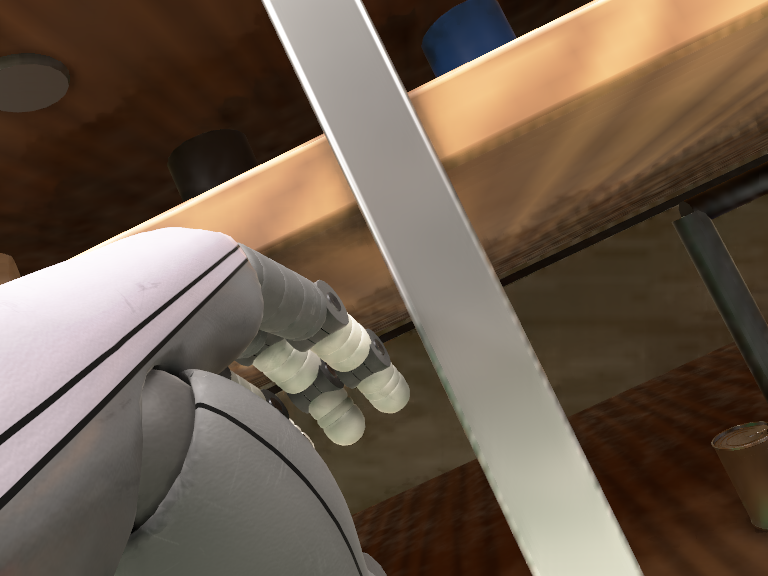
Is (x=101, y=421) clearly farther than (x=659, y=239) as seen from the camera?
No

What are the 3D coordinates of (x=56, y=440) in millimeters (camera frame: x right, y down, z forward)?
(-32, 15, 55)

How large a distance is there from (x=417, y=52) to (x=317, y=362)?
93.1 centimetres

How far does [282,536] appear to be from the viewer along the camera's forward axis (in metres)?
0.076

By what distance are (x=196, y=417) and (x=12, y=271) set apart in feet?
2.246

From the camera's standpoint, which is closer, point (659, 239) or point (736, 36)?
point (736, 36)

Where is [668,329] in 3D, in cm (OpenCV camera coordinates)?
(92.8, 13.5, 187.5)

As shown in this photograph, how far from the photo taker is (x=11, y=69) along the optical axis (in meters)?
0.609

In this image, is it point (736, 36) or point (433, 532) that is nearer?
point (736, 36)

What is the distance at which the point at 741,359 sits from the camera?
116.9 cm

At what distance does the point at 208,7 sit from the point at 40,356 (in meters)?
0.713

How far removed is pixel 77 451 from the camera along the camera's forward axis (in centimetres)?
5.6

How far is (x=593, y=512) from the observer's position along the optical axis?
16.9 cm

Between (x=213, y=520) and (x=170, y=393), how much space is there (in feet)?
0.056

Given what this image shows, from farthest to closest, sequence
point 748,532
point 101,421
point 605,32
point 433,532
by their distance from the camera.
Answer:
point 433,532, point 748,532, point 605,32, point 101,421

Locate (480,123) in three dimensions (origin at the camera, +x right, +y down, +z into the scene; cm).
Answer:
(3.1, -5.3, 18.5)

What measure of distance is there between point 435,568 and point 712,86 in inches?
30.98

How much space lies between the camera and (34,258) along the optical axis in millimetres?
1111

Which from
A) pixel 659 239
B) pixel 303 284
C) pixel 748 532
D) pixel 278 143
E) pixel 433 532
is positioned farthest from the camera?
pixel 659 239

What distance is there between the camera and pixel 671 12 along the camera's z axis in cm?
18.2

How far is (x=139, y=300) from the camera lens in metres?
0.081

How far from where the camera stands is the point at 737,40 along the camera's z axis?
195 millimetres

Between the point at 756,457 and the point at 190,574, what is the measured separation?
0.643 m
